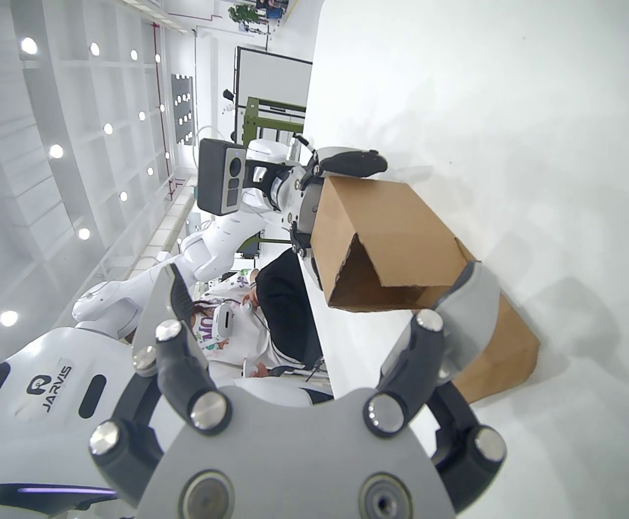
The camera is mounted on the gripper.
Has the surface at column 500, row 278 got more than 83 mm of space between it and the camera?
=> Yes.
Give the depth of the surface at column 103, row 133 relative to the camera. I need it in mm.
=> 4293 mm.
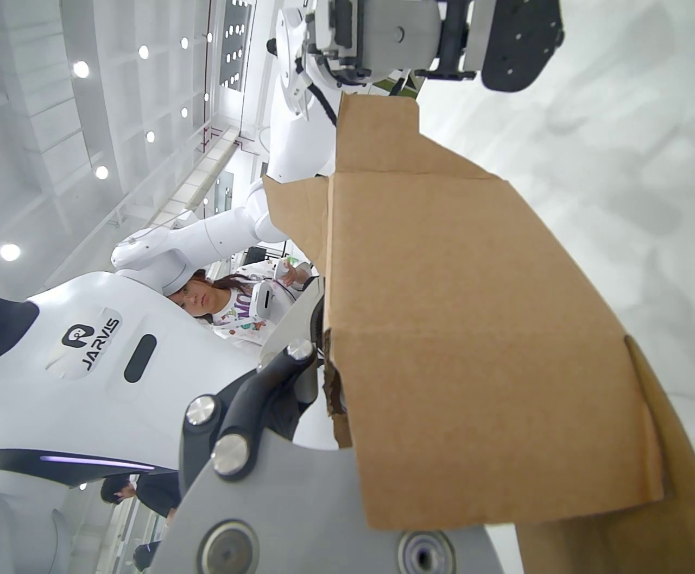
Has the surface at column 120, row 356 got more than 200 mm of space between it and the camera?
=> Yes.
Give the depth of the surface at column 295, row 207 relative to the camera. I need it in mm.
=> 130 mm.
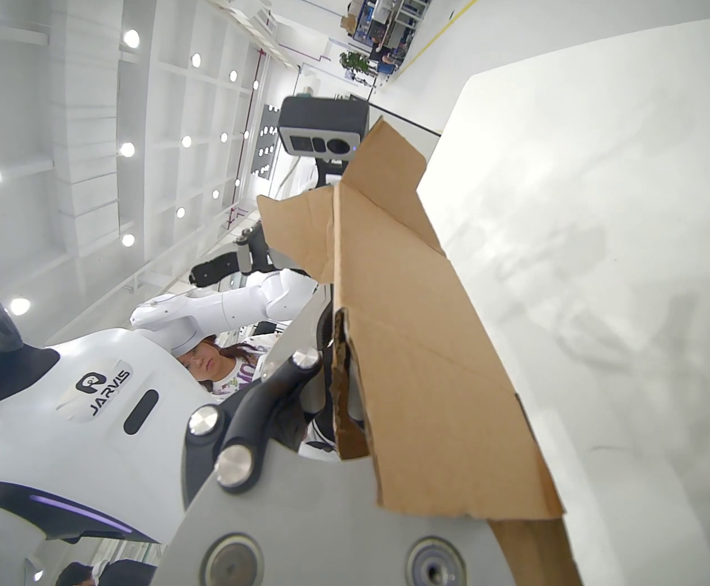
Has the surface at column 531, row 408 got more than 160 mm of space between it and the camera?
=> Yes.
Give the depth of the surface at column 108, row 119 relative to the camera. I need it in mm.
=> 3435 mm.
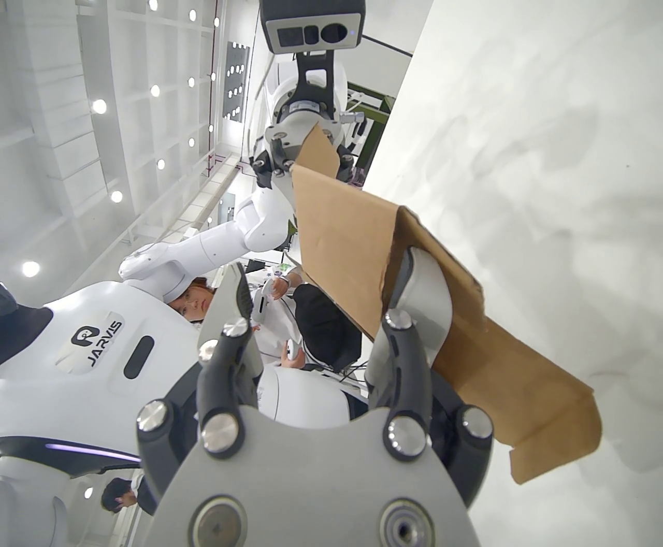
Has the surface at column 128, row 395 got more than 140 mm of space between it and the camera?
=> Yes.
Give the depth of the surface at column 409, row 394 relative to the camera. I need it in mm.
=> 64 mm.
